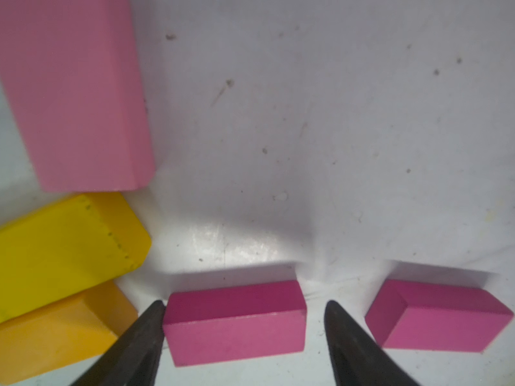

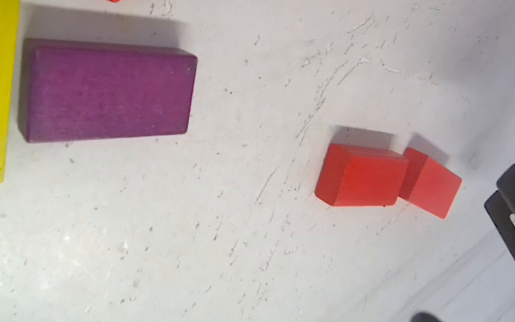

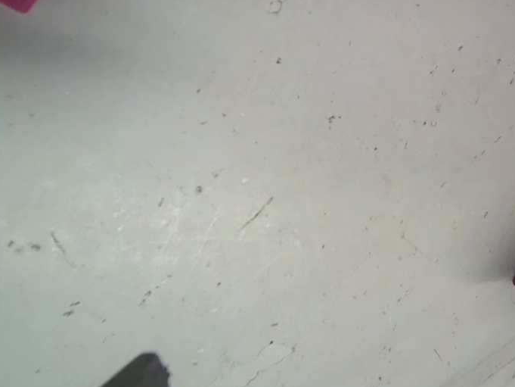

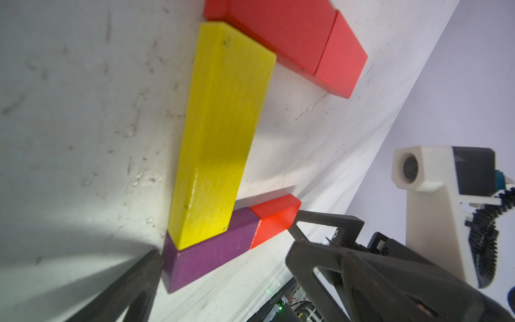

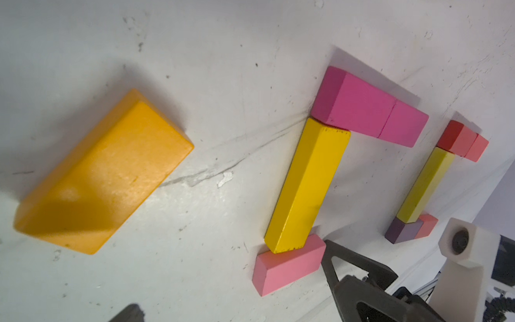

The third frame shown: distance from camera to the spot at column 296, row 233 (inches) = 7.8
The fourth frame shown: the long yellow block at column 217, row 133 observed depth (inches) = 2.9
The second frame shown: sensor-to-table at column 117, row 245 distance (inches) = 7.1
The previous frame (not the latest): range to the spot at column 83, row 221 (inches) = 2.6
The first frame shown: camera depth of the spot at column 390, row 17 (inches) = 2.6
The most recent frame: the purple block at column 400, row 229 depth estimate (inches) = 11.7
